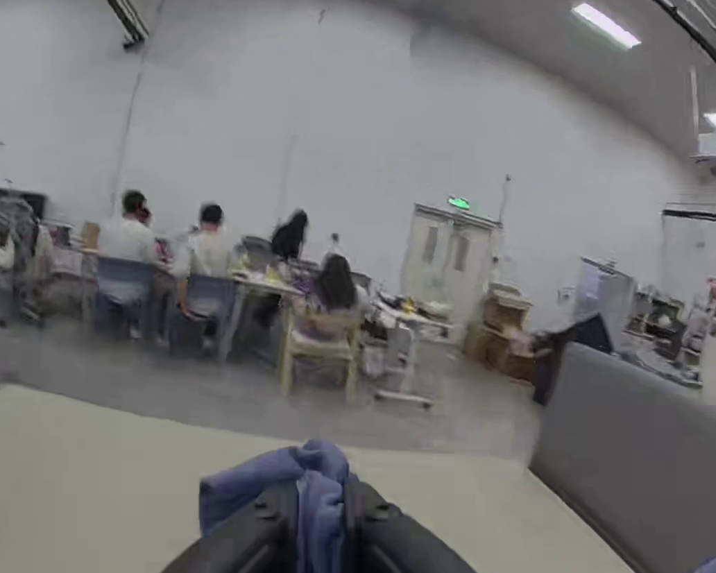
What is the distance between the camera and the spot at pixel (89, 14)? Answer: 456.1 centimetres.
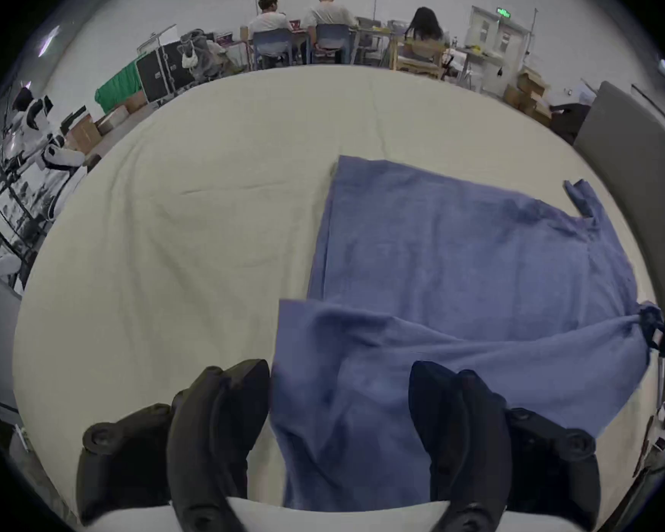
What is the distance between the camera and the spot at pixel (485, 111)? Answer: 44.1 centimetres.
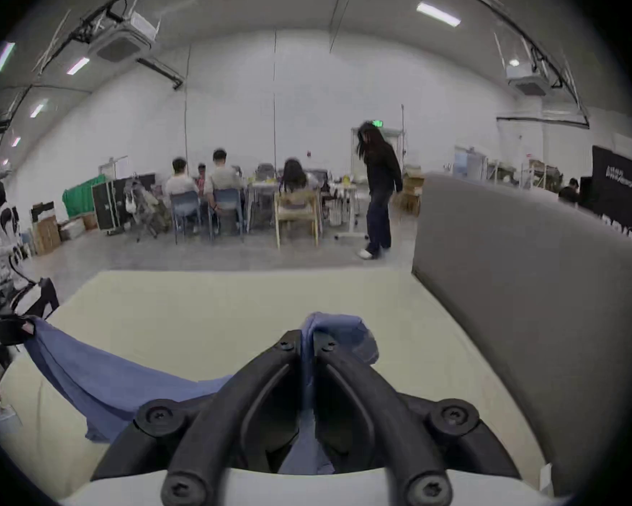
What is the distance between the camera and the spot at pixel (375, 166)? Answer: 204.9 centimetres.
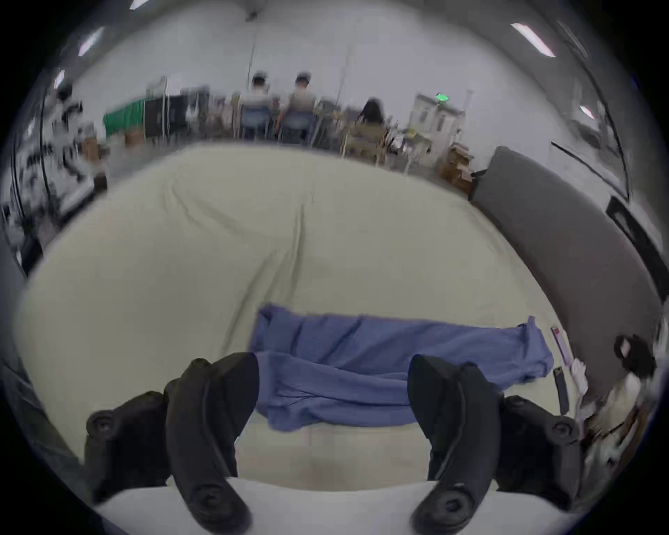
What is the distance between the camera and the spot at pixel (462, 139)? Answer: 451.4 centimetres.
